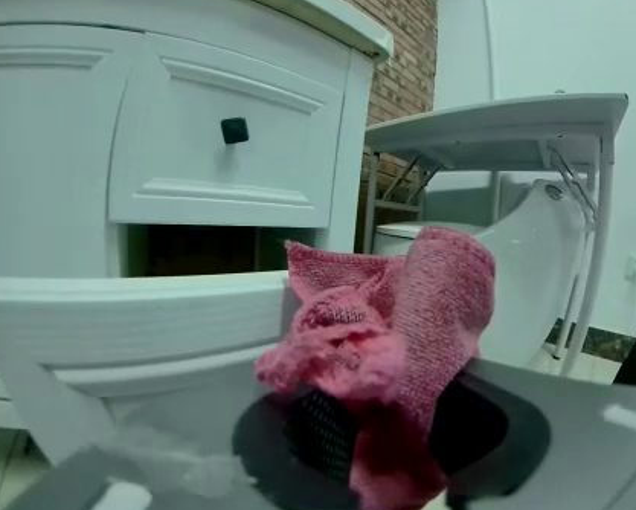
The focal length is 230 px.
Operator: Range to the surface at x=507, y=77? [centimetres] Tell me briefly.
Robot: Roughly 67.9 cm.
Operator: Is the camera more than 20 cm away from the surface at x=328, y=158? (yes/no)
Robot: Yes.
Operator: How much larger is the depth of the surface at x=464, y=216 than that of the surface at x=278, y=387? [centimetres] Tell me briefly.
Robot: Approximately 88.0 cm.
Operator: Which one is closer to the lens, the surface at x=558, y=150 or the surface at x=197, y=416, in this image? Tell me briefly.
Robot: The surface at x=197, y=416 is closer.
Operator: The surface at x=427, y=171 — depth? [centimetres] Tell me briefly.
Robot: I'd say 95.2 cm.
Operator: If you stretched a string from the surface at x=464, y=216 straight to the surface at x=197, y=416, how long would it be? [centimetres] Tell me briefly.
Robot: I get 117.0 cm.
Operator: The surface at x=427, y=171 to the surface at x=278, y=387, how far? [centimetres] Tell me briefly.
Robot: ~111.3 cm
